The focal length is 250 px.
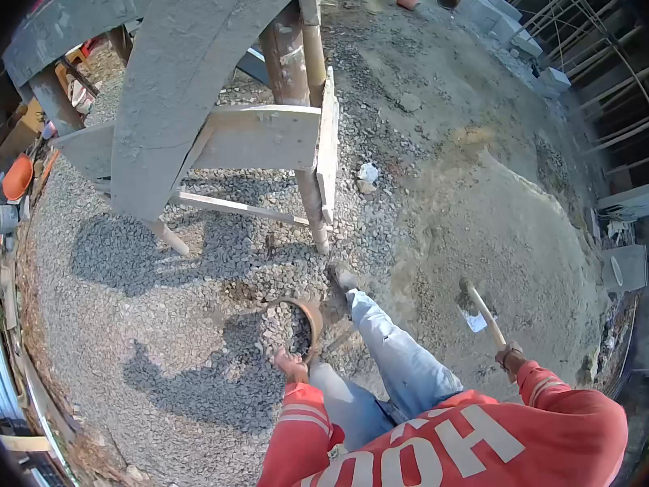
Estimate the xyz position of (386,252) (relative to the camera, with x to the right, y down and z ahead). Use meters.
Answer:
(0.356, 0.054, 1.403)

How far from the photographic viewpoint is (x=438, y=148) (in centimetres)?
158.5

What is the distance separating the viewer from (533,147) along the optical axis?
1.848 m

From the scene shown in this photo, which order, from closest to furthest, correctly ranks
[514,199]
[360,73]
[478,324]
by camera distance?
[478,324] → [514,199] → [360,73]

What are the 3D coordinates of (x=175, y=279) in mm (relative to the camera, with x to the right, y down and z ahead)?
(-819, 192, 1178)

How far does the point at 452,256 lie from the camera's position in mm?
1304

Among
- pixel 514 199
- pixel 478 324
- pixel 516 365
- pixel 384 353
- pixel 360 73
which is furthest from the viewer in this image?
pixel 360 73

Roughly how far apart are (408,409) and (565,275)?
1.327 m

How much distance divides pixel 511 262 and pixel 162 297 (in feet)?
6.410

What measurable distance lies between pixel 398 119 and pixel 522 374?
1.742 meters

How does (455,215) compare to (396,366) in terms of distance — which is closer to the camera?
(396,366)

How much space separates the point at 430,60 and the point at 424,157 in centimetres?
134.5

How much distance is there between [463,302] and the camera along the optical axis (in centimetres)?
100.3

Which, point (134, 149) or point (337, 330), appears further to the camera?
point (337, 330)

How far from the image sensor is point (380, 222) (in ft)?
4.696

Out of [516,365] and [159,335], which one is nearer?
[516,365]

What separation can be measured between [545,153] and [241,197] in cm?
299.7

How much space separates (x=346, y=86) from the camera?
1.596 meters

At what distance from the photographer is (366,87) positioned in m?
1.618

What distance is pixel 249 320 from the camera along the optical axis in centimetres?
123.3

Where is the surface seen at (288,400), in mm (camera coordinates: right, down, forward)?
(-84, 352, 475)

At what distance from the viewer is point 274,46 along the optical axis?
0.772 feet

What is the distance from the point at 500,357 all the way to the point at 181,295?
142.6 cm
